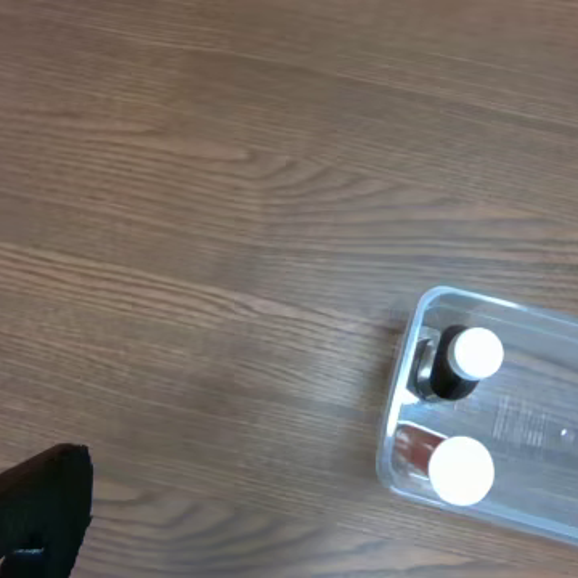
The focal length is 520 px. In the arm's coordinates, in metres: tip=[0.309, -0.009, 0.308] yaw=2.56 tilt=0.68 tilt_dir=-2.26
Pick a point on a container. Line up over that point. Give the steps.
Container: at (538, 411)
Going straight down, the gripper lands at: (301, 421)
Gap right in the picture: about 0.189 m
Gap up in the picture: about 0.008 m
Picture right, in the arm's axes = (cos(yaw), sin(yaw)) = (cos(2.56), sin(2.56)) = (-0.836, 0.549)
Picture up, in the arm's axes = (-sin(yaw), cos(yaw)) = (-0.549, -0.836)
Move = gap right * picture right + gap up * picture up = 0.189 * (-0.836, 0.549) + 0.008 * (-0.549, -0.836) = (-0.162, 0.097) m
New position = tip + move = (0.309, -0.009) + (-0.162, 0.097) = (0.147, 0.088) m
Distance to move = sqrt((-0.162)^2 + 0.097^2) = 0.189 m
Lined up before the move (within 0.02 m)? 0.189 >= 0.02, so no
